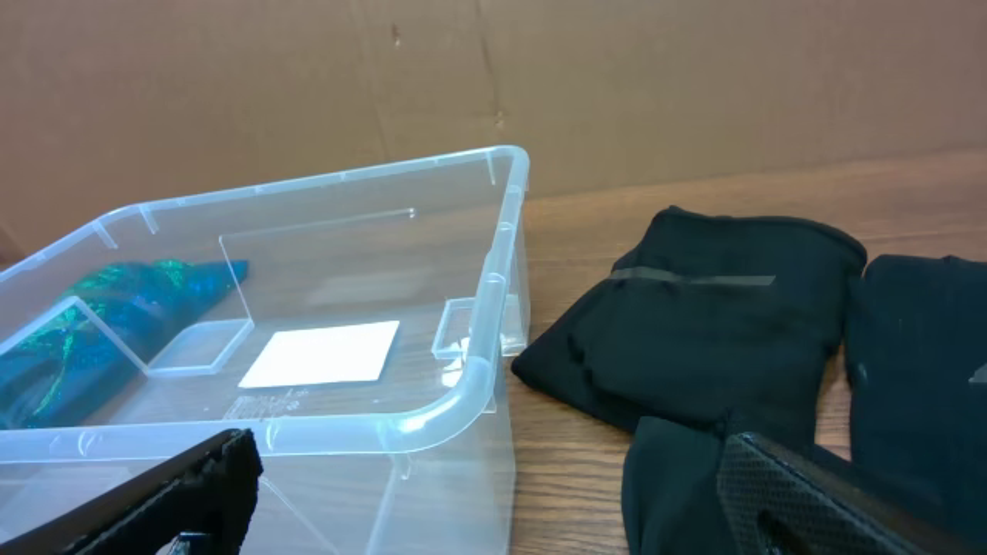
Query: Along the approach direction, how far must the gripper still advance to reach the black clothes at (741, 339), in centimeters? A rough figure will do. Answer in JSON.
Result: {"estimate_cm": 17}
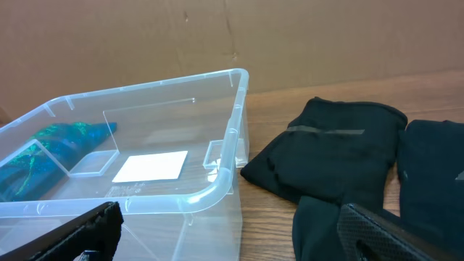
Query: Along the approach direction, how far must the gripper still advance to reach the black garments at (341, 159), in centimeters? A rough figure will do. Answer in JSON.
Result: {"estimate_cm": 18}
